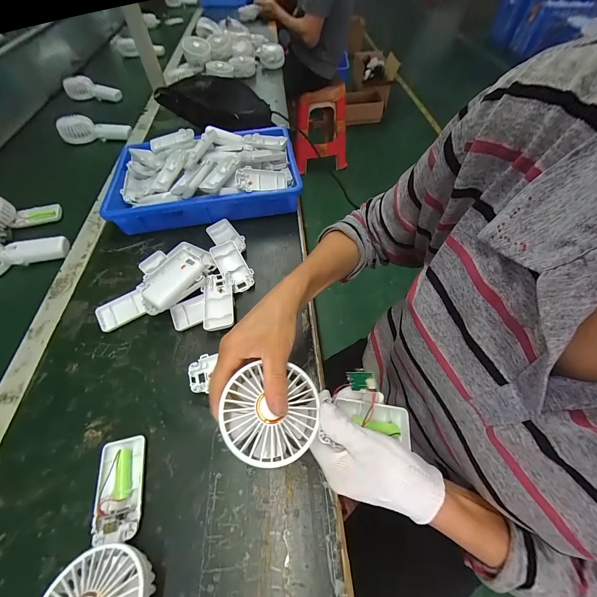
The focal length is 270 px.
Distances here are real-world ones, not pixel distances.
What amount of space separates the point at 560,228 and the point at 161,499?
0.425 metres

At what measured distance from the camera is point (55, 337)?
0.413 m

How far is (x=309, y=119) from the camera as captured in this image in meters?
2.130

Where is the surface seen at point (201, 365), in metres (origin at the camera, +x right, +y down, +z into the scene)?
(-0.134, 0.092, 0.369)

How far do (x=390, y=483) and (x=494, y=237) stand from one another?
0.206 metres

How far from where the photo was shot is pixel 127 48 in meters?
1.356

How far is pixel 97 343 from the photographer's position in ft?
1.327

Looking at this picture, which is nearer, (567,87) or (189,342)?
(567,87)

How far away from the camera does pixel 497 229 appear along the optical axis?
0.613 feet

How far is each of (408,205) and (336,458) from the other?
0.857 ft

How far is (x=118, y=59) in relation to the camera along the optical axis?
1.351 metres

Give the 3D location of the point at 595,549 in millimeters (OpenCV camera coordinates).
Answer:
(179, 152, 162)

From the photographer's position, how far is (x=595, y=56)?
152mm

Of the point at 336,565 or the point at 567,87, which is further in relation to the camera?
the point at 336,565

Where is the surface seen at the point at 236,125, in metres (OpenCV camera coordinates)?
(-0.173, -0.485, 0.749)

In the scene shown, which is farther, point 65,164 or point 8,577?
point 65,164

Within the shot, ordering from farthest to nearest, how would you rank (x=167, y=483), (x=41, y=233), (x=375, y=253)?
(x=41, y=233)
(x=375, y=253)
(x=167, y=483)

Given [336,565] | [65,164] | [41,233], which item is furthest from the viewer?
[65,164]

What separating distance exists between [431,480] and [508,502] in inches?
2.01

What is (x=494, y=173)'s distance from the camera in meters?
0.202

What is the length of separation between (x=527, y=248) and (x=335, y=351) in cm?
115.3

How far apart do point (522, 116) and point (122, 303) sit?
51.5 centimetres

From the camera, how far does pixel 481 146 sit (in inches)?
7.75
